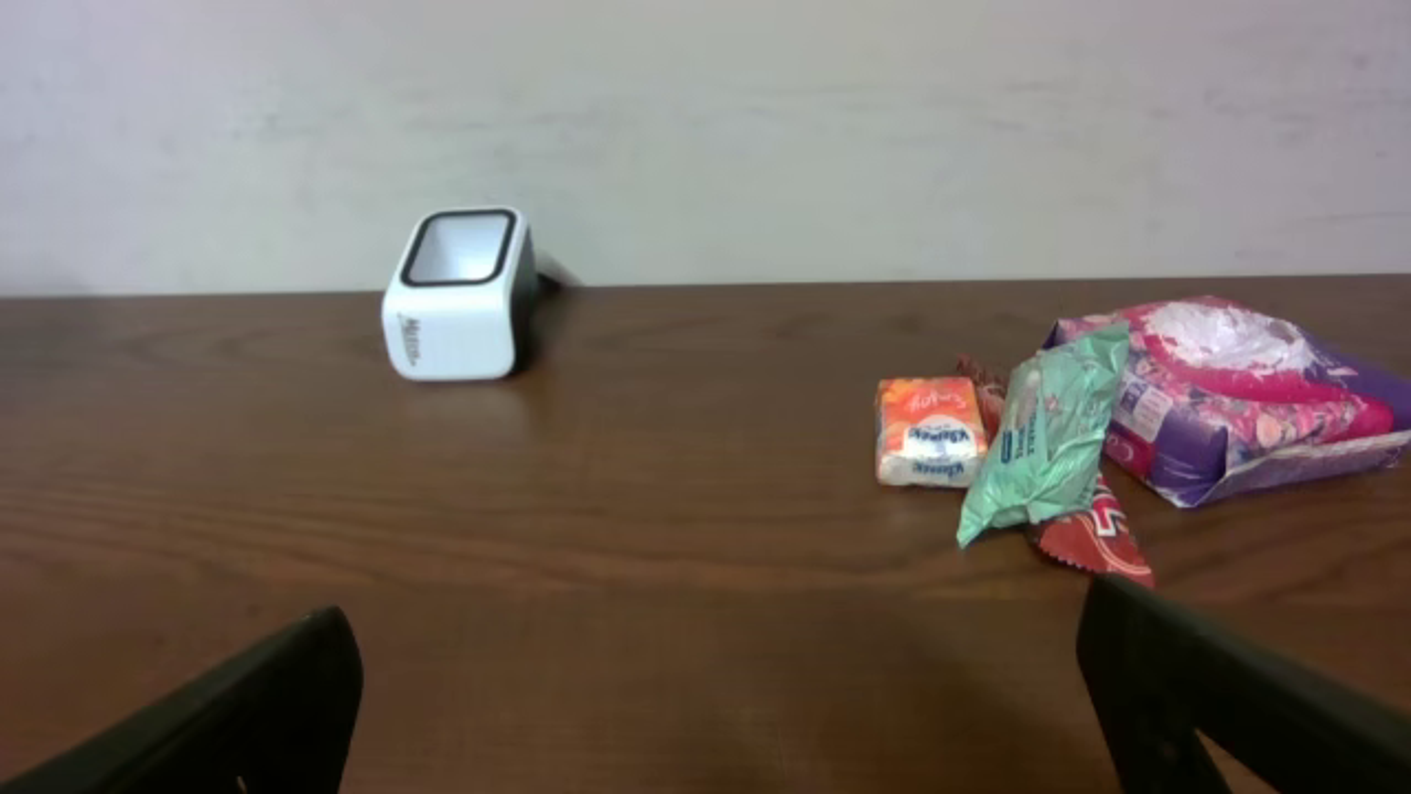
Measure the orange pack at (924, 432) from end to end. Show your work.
Physical size ≈ 5.3 cm
Edge pixels: (878, 432), (984, 432)
Apparent size = 984 - 878 = 106 px
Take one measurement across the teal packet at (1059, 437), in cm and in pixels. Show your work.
Physical size ≈ 4.6 cm
Edge pixels: (1001, 423), (1102, 449)
Apparent size = √((1102 - 1001)² + (449 - 423)²) = 104 px
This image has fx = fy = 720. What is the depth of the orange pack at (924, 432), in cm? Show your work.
Distance from the camera = focal length · physical size / apparent size = 720 · 5.3 / 106 = 36.0 cm
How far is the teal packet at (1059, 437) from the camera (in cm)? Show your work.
Distance from the camera = focal length · physical size / apparent size = 720 · 4.6 / 104 = 31.8 cm
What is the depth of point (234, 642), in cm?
30.9
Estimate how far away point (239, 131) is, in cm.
58.0
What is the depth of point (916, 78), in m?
0.520
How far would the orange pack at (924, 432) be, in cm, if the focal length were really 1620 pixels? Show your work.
Distance from the camera = focal length · physical size / apparent size = 1620 · 5.3 / 106 = 81.0 cm
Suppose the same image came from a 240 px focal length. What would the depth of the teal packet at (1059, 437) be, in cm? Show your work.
Distance from the camera = focal length · physical size / apparent size = 240 · 4.6 / 104 = 10.6 cm
